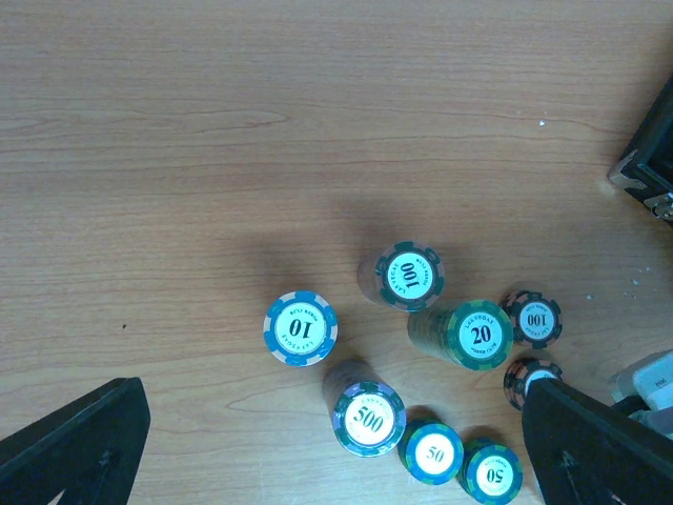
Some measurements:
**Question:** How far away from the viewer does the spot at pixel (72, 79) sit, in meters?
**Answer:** 0.288 meters

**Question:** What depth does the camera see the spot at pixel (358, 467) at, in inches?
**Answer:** 11.0 inches

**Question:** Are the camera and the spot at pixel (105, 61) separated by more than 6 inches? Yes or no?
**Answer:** yes

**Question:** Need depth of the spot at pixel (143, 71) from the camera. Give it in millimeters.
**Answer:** 294 millimeters

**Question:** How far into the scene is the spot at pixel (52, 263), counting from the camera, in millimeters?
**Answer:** 274 millimeters

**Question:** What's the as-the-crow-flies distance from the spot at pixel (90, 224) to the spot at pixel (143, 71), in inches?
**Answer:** 4.6 inches

